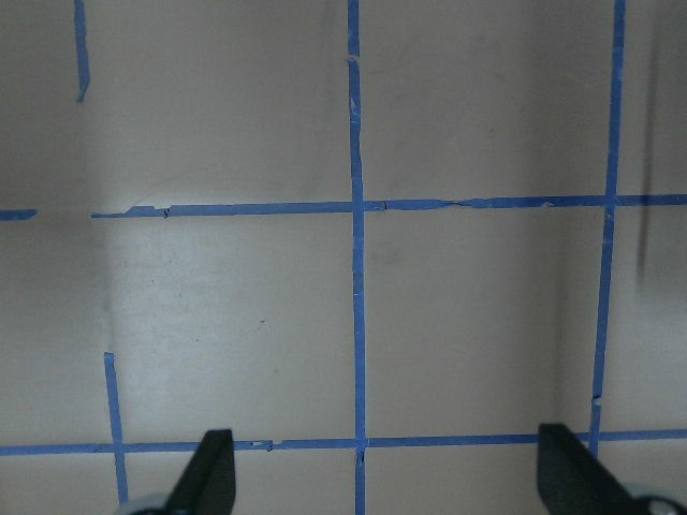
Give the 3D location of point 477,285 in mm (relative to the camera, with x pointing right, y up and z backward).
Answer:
(127, -27, -484)

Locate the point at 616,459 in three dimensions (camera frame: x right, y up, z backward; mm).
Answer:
(280, -209, -514)

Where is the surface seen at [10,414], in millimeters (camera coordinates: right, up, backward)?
(-339, -159, -501)

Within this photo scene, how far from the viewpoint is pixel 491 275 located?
1.583 feet

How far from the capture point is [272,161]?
1.524 feet

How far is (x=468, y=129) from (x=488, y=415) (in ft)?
0.931

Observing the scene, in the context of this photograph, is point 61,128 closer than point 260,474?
Yes

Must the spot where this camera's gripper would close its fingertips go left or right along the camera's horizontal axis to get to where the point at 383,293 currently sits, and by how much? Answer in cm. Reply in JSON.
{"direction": "right", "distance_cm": 2.5}

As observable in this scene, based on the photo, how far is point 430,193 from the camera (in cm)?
47.0

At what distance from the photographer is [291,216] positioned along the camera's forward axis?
0.472m

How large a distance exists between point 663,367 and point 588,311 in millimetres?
100

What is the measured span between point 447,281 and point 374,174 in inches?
4.92

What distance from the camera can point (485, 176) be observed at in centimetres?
46.8

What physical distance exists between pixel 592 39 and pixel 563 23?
3.0 cm

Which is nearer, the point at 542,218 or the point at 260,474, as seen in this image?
the point at 542,218

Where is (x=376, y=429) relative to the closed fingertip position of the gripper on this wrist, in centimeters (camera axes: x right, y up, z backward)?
(1.9, -11.7, -34.6)

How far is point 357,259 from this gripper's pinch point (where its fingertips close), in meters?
0.324

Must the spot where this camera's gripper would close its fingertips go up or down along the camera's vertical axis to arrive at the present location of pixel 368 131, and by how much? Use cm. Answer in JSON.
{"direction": "up", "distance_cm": 17.4}

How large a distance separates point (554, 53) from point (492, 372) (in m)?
0.307

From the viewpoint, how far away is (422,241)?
0.477 m

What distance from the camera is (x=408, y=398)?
502 mm

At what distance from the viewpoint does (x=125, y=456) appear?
1.671ft

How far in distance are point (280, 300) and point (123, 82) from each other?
9.70 inches

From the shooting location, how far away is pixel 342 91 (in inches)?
17.92
